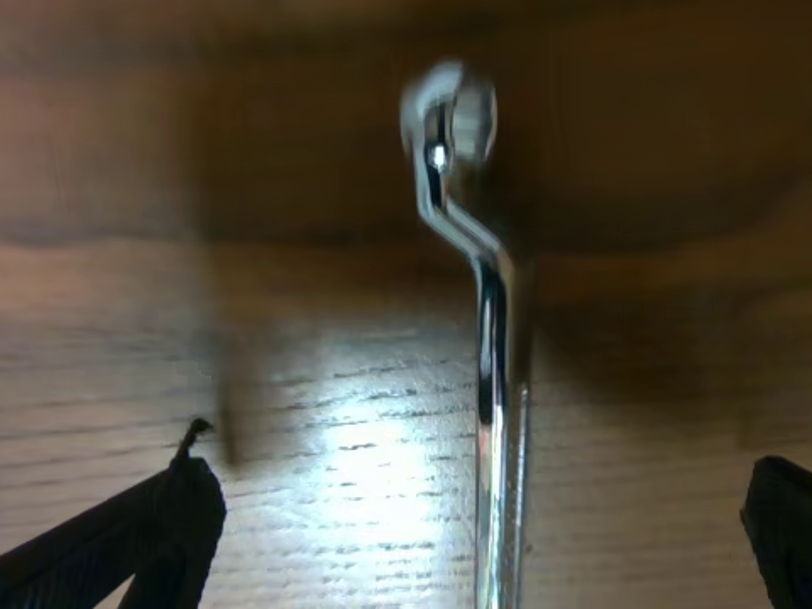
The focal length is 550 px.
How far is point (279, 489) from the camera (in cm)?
10.6
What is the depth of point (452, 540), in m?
0.111
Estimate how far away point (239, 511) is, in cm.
10.7
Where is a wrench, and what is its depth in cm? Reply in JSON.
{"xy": [447, 102], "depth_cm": 8.5}
